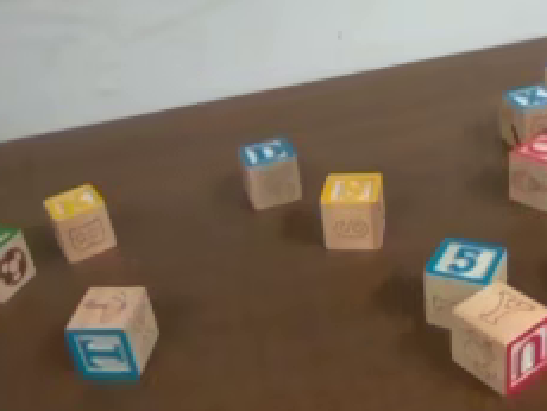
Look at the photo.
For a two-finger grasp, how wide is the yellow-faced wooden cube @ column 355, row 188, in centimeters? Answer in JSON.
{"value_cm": 3}
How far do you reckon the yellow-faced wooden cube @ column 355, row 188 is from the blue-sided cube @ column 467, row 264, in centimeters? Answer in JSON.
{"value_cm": 9}
